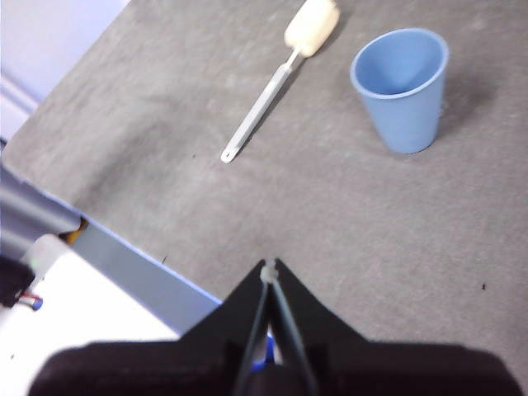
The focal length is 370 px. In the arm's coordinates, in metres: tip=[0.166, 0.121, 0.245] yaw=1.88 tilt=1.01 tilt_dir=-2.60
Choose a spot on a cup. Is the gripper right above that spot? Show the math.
Cup: pixel (398, 70)
Spot straight below the gripper: (362, 374)
Error right in the picture ≈ 0.081 m
Error up in the picture ≈ 0.250 m
Picture right, in the arm's axes = (cos(yaw), sin(yaw)) = (cos(1.88), sin(1.88)) = (-0.304, 0.953)
Picture up, in the arm's axes = (-sin(yaw), cos(yaw)) = (-0.953, -0.304)
Move = error right × picture right + error up × picture up = 0.081 × (-0.304, 0.953) + 0.250 × (-0.953, -0.304) = (-0.263, 0.001) m
Target = tip + move = (0.166, 0.121) + (-0.263, 0.001) = (-0.097, 0.122) m
Length of the move = √((-0.263)² + 0.001²) = 0.263 m
Lined up (within 0.02 m)? 0.263 ≥ 0.02, so no
